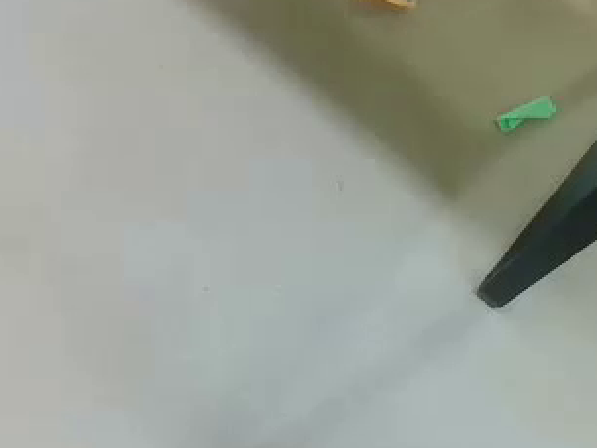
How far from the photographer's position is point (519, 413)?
0.234m

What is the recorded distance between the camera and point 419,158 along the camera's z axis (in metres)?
0.269

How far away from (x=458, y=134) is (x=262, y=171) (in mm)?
76

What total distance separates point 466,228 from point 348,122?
0.061 m

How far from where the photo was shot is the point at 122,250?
0.270m

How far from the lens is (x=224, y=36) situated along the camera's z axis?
11.64 inches

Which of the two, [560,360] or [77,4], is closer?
[560,360]

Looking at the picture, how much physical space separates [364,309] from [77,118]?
0.470ft

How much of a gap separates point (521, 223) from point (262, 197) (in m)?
0.097

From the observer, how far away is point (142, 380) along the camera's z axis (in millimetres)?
253

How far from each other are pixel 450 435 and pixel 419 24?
0.164 m

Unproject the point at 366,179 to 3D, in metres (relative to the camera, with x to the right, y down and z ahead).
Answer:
(0.025, -0.017, 0.268)

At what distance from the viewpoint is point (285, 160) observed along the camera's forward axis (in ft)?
0.898

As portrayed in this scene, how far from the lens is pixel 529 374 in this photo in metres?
0.238

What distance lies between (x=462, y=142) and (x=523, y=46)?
5.3 cm

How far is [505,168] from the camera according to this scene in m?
0.264

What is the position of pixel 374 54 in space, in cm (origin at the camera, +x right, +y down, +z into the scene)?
(2.9, -6.9, 28.5)

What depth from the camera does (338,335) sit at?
0.250m

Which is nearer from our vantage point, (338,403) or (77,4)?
(338,403)

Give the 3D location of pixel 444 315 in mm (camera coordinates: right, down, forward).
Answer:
(52, 32, 248)

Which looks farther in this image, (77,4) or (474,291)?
(77,4)
